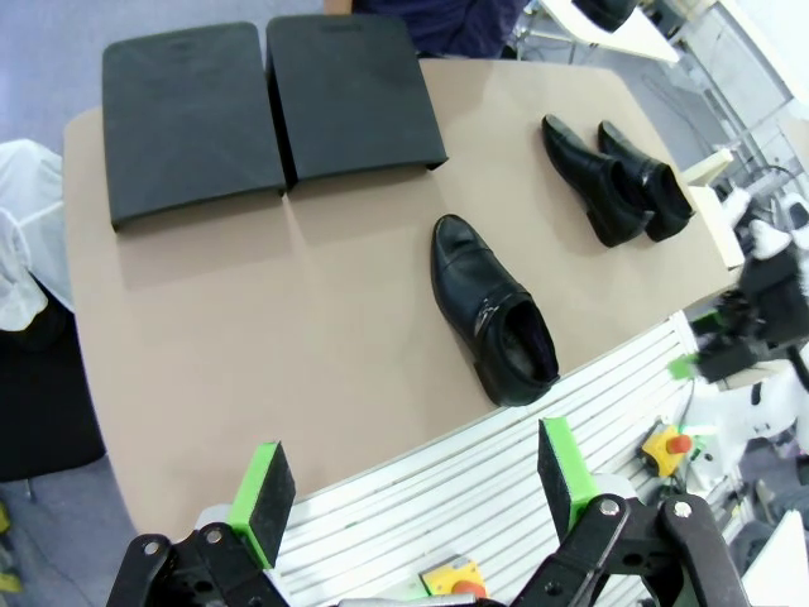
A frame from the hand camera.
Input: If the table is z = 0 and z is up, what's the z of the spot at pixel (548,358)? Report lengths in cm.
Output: The spot at pixel (548,358) is 8.2 cm above the table.
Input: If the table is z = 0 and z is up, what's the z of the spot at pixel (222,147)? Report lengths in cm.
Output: Measured up from the table, the spot at pixel (222,147) is at 7.7 cm.
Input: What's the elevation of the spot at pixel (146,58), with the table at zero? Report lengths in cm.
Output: Measured up from the table, the spot at pixel (146,58) is at 11.5 cm.
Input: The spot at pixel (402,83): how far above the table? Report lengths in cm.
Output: The spot at pixel (402,83) is 9.1 cm above the table.
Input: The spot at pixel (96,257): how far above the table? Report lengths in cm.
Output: Measured up from the table, the spot at pixel (96,257) is at 0.0 cm.
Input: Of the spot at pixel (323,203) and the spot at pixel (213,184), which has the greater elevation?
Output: Of the spot at pixel (323,203) and the spot at pixel (213,184), the spot at pixel (213,184) is higher.
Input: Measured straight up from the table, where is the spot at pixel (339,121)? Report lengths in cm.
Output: The spot at pixel (339,121) is 7.9 cm above the table.
